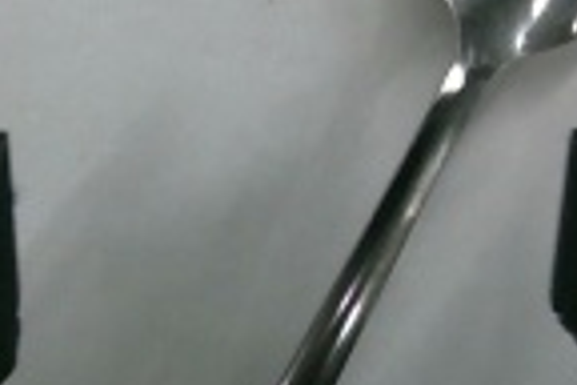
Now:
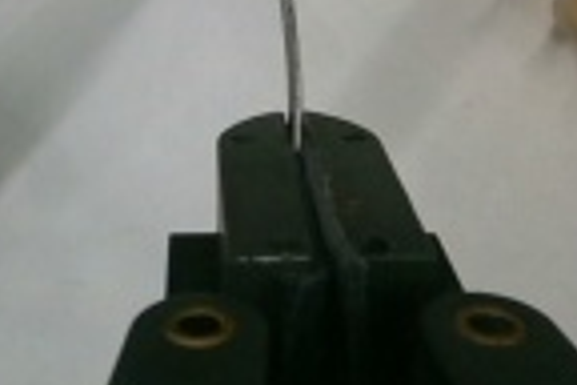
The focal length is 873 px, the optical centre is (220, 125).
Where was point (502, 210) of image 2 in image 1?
out of view
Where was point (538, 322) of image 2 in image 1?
on the gripper
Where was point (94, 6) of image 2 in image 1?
out of view
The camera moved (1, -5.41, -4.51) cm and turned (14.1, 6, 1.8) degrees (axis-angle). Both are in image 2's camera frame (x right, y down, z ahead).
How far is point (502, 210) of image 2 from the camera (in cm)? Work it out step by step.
Same point in image 1: out of view, so can't triangulate
Depth ≈ 20.1 cm
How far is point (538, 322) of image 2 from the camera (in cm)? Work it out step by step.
Same point in image 1: it moves with the camera, so can't triangulate
Depth ≈ 7.2 cm
